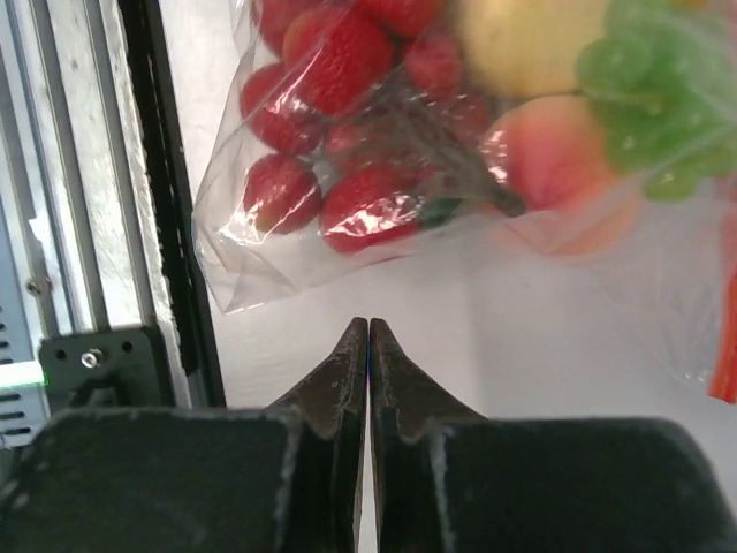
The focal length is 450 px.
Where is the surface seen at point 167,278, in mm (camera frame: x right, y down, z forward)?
(-118, 1, 259)

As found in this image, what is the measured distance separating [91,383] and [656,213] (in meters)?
0.340

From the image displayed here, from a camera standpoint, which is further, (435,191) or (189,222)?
(189,222)

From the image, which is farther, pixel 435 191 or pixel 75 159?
pixel 75 159

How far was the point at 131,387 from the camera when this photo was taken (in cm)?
26.7

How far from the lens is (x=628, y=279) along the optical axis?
249 millimetres

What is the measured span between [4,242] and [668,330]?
38.4 centimetres

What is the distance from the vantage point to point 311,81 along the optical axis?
0.159m

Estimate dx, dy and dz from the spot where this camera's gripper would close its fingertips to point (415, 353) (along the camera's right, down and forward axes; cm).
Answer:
(2.7, 2.7, 10.9)

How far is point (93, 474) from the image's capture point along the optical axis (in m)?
0.031

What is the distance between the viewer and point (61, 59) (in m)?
0.249

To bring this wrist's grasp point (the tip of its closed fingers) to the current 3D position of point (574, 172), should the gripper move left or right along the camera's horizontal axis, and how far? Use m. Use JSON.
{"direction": "right", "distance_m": 0.076}

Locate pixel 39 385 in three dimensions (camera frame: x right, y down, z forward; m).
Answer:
(-0.199, 0.065, 0.267)

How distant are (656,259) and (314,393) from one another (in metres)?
0.236

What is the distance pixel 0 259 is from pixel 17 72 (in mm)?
107

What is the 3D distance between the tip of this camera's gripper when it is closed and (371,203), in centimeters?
4.6

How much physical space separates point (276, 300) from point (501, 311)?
127 millimetres

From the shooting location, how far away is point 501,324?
25.5 centimetres

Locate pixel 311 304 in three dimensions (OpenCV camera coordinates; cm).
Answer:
(-3.5, 1.6, 25.8)

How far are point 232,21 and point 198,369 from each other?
0.199 metres

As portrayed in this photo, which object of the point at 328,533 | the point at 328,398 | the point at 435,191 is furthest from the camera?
the point at 435,191

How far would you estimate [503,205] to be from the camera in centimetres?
17.5

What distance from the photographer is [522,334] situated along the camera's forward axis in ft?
0.836

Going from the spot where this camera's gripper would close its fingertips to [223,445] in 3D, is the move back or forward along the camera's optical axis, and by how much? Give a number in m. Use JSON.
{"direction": "back", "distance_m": 0.117}

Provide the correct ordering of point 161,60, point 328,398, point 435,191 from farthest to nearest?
point 161,60
point 435,191
point 328,398

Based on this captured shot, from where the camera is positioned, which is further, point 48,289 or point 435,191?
point 48,289

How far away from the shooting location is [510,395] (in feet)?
0.848
